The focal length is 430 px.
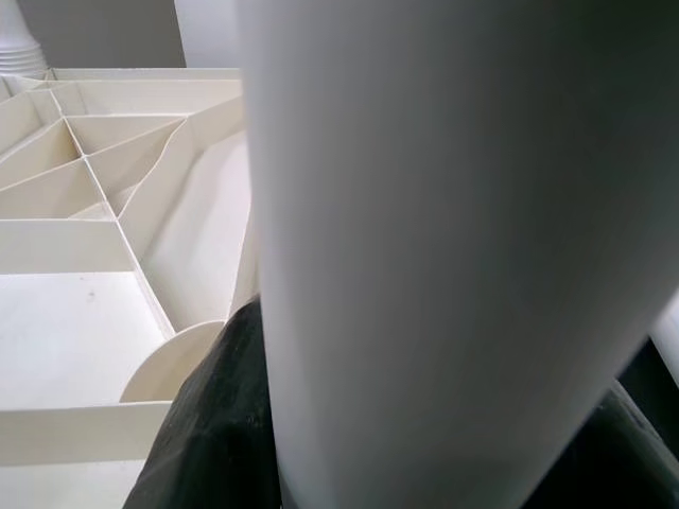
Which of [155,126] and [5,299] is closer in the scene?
[5,299]

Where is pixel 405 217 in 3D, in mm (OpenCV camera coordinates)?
(7, -3, 47)

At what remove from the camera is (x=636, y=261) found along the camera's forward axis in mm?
50

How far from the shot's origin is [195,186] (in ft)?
1.116

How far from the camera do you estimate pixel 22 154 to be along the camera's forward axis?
13.09 inches

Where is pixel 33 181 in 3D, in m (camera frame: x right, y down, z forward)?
(-0.210, -0.046, 0.292)

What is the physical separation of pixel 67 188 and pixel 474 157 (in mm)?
330

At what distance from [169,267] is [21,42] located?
1.283ft

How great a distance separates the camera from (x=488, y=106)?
0.041 metres

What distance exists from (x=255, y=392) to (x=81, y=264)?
23.1cm

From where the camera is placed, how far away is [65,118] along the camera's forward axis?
0.395 meters

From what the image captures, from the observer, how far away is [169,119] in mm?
413

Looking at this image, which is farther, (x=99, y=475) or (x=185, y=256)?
(x=185, y=256)

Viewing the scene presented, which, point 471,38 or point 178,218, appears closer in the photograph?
point 471,38

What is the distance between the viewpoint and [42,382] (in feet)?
0.575

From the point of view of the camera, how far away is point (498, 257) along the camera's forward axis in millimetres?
48

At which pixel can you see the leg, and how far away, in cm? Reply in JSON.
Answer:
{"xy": [457, 244], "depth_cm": 4.7}
